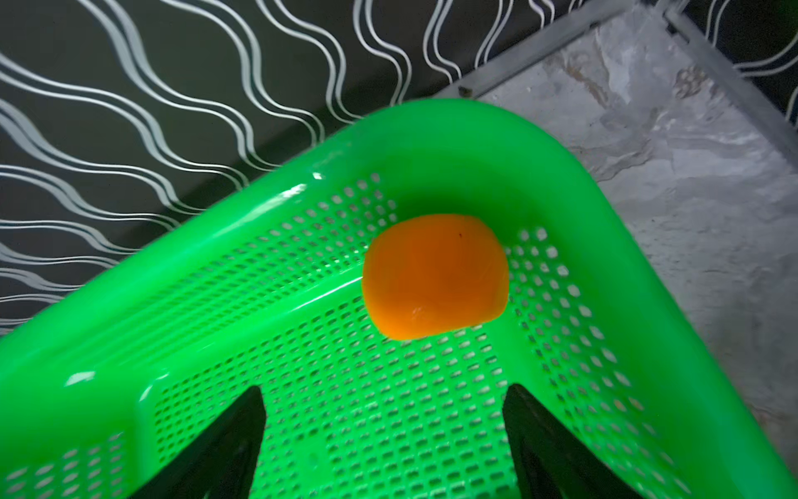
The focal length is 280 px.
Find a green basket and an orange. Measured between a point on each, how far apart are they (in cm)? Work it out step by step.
Green basket: pixel (231, 309), depth ≈ 19.0 cm
Orange: pixel (436, 272), depth ≈ 11.7 cm
Offset across the image ≈ 13.0 cm
Depth offset = 19.0 - 11.7 = 7.3 cm
Distance = √(offset across the image² + depth offset²) = √(13.0² + 7.3²) = 14.9 cm
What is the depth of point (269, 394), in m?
0.205
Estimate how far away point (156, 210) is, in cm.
24.7
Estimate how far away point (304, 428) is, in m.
0.193
